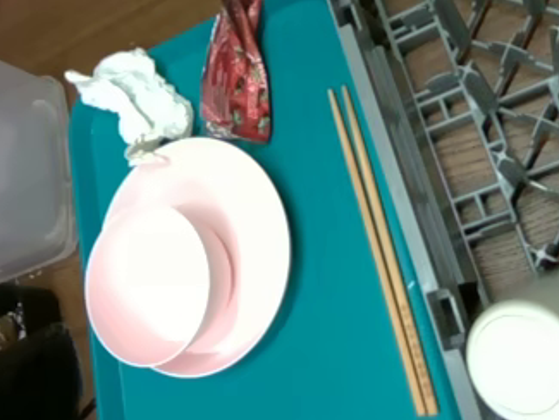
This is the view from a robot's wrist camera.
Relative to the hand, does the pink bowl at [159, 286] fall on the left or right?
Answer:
left
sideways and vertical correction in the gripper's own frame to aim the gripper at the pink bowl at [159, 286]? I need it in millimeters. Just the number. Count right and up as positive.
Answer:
(-152, -217)
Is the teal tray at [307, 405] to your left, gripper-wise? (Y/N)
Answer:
Y
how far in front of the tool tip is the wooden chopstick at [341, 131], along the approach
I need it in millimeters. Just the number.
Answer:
322
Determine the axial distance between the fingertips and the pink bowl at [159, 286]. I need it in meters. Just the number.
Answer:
0.296
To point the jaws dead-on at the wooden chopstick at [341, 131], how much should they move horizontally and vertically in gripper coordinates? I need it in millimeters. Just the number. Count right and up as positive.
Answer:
(-3, -91)
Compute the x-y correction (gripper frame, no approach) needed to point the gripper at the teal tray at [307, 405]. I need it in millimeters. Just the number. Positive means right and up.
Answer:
(-27, -261)
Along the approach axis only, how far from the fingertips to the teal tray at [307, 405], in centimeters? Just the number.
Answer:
21.7
